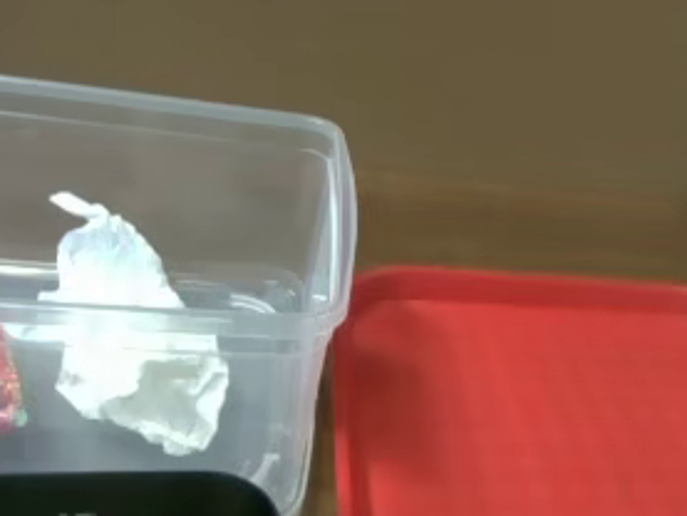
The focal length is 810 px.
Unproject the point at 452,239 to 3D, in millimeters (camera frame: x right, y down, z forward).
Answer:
(74, -12, 541)

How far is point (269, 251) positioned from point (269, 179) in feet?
0.144

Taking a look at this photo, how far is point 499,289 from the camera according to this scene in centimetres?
47.3

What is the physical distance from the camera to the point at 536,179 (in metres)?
0.636

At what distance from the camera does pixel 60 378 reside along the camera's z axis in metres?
0.278

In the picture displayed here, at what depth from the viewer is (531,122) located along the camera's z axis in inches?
24.11

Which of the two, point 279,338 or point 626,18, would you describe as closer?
point 279,338

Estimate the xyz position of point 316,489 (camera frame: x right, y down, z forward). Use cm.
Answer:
(-1.0, 9.5, 33.8)

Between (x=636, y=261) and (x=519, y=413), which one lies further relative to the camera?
(x=636, y=261)

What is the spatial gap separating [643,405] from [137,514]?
0.248 m

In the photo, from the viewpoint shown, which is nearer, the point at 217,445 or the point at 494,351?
the point at 217,445

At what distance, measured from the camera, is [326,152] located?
400 mm

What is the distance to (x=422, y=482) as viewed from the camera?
0.342 metres

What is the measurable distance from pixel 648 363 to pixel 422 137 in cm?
26.5

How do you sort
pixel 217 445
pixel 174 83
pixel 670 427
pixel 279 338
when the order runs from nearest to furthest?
pixel 279 338, pixel 217 445, pixel 670 427, pixel 174 83

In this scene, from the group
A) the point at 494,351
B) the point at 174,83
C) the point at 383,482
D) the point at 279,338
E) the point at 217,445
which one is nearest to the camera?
the point at 279,338

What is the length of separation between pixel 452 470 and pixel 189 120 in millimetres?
207

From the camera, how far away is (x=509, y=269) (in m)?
0.513

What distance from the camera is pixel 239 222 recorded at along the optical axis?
0.438 meters

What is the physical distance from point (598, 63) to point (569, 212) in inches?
4.55

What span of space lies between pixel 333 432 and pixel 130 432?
101 millimetres

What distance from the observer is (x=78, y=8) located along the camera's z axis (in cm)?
57.7

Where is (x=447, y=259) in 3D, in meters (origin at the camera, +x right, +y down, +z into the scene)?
(0.068, 0.001, 0.516)
